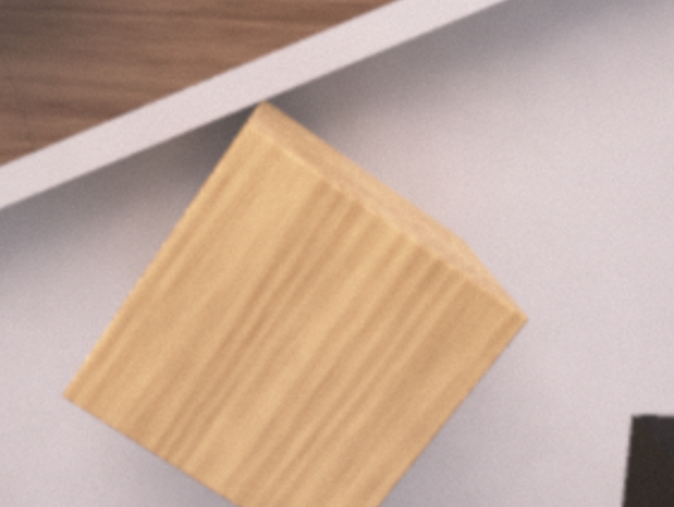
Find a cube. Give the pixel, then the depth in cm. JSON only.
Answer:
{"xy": [297, 338], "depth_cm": 13.2}

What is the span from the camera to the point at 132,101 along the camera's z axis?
17.8 centimetres

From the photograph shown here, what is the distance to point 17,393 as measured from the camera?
0.191 metres

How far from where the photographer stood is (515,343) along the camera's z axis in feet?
0.637

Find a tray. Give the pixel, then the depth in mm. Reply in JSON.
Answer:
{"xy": [593, 180], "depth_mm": 185}

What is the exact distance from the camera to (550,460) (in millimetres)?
202

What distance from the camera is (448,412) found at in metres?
0.137

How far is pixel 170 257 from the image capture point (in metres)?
0.128
